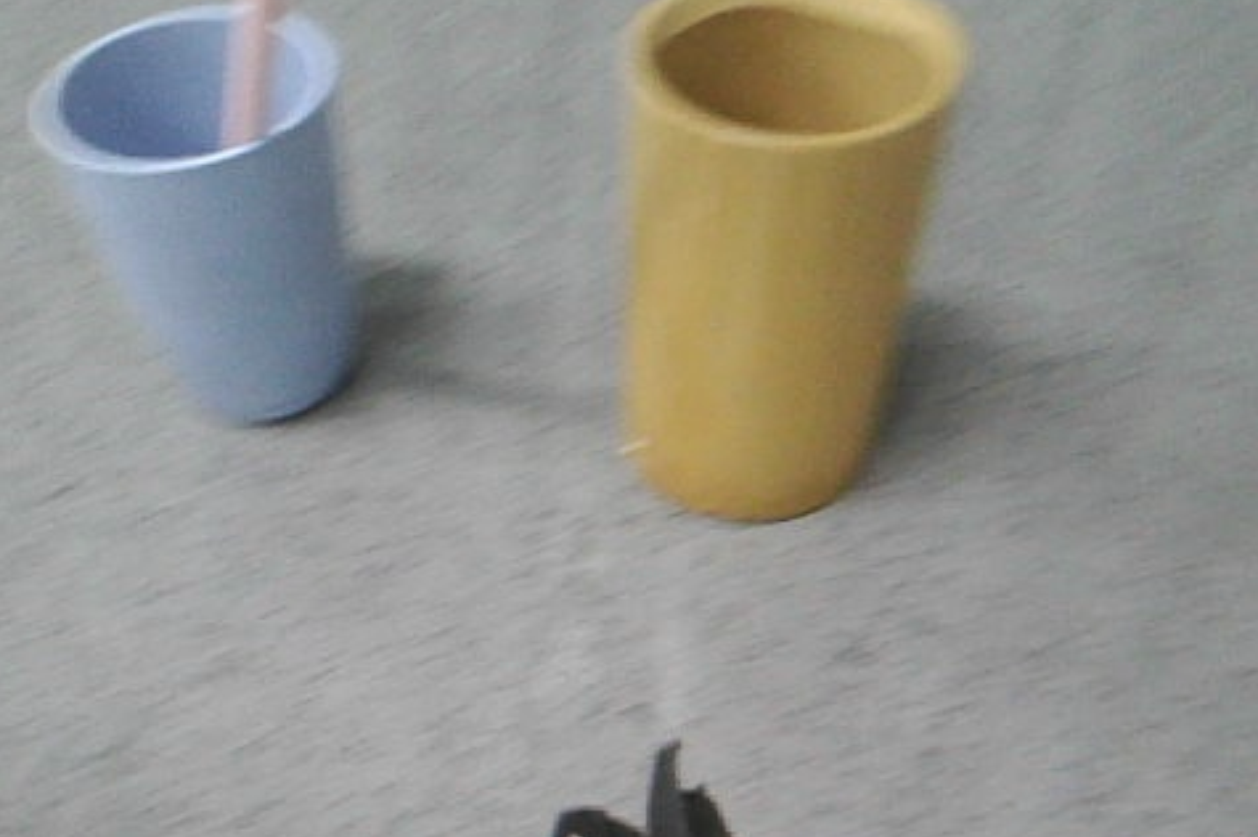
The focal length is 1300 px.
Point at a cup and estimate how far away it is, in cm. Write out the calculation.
Pixel: (793, 86)
Edges: (632, 239), (915, 242)
Apparent size = √((915 − 632)² + (242 − 239)²) = 283 px
True size ≈ 7.3 cm
Distance = focal length × true size ÷ apparent size = 1300 × 7.3 ÷ 283 = 33.5 cm
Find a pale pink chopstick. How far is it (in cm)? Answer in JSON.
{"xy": [263, 1], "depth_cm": 31.5}
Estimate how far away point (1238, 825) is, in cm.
32.8
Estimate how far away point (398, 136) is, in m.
0.533
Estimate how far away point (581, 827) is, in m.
0.108
